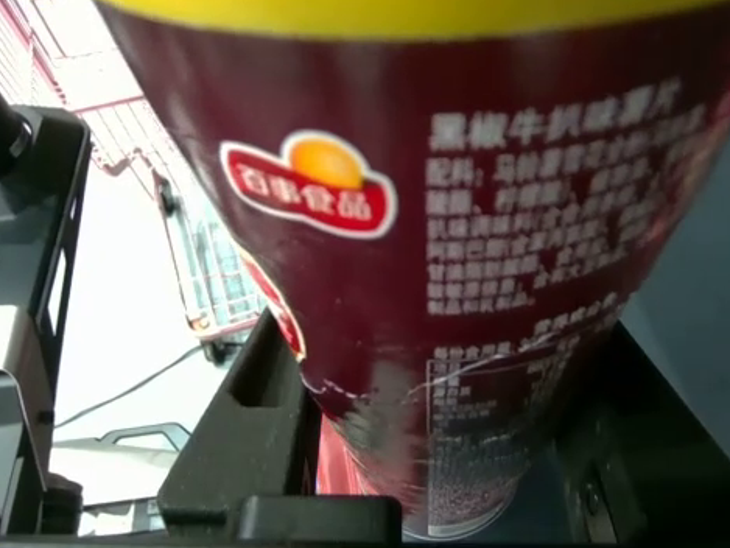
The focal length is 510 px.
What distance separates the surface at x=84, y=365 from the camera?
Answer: 1226 millimeters
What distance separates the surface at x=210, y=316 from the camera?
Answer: 1217 millimeters
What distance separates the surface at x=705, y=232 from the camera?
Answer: 267 millimeters
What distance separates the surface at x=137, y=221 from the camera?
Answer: 1396 millimeters
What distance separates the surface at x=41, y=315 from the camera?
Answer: 390 millimeters
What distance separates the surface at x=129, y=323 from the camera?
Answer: 1270 millimeters
